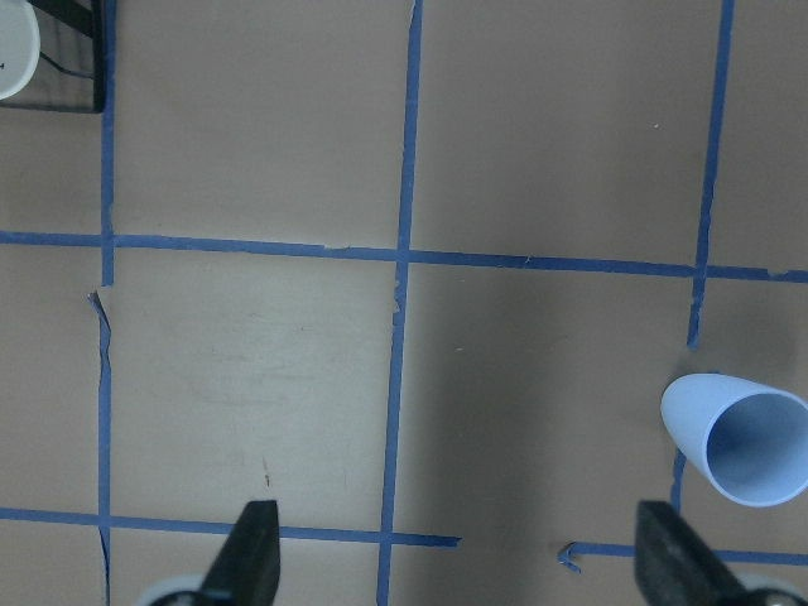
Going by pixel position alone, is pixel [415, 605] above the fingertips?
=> No.
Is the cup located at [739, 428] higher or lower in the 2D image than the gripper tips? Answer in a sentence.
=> The cup located at [739, 428] is higher in the 2D image.
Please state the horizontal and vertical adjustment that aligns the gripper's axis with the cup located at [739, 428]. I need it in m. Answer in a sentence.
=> The in-plane displacement from the gripper axis to the cup located at [739, 428] amounts to 0.25m to the right and 0.07m down.
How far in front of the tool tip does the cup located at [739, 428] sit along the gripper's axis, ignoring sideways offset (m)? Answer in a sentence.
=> In the pointing direction, the distance still to close between the jaws and the cup located at [739, 428] is 0.30m.
